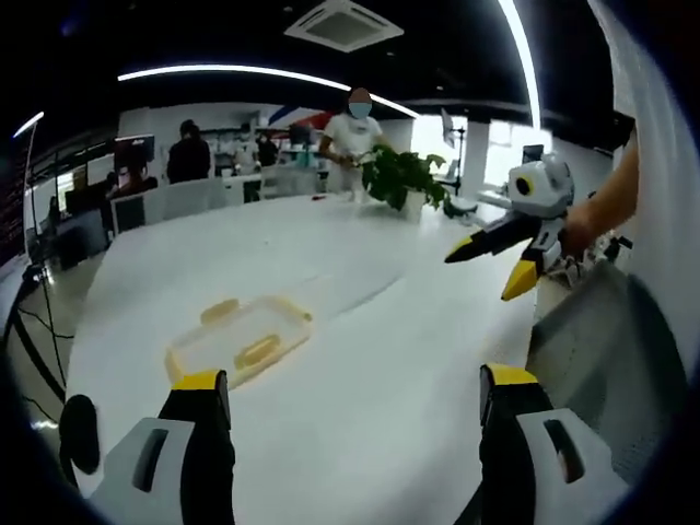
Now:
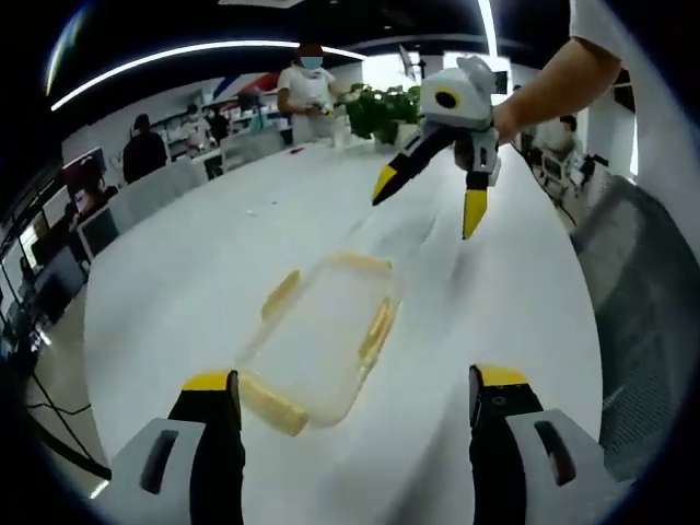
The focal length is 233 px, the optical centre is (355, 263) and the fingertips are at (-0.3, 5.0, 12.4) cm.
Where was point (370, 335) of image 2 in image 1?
[244, 355]
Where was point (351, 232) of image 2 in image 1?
[305, 282]
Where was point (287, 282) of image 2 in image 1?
[224, 305]
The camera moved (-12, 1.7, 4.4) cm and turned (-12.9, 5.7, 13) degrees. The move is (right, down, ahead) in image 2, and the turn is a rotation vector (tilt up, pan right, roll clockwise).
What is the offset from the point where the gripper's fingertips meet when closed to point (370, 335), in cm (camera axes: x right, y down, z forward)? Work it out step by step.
Match in image 1: (244, 355)
Lens distortion: too large to triangulate
Estimated depth ~ 16.1 cm
Right of the camera ~ 1.0 cm
Down from the camera ~ 5.2 cm
From the fingertips = (right, down, depth) - fingertips = (1.0, 5.2, 16.1) - (-0.3, 5.0, 12.4) = (1.3, 0.2, 3.7) cm
Between the fingers? no
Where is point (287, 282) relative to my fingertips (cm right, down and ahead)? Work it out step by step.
Match in image 1: (224, 305)
Lens distortion: too large to triangulate
Estimated depth ~ 21.2 cm
Right of the camera ~ -6.5 cm
Down from the camera ~ 1.8 cm
From the fingertips = (right, down, depth) - fingertips = (-6.5, 1.8, 21.2) - (-0.3, 5.0, 12.4) = (-6.2, -3.2, 8.8) cm
Between the fingers? no
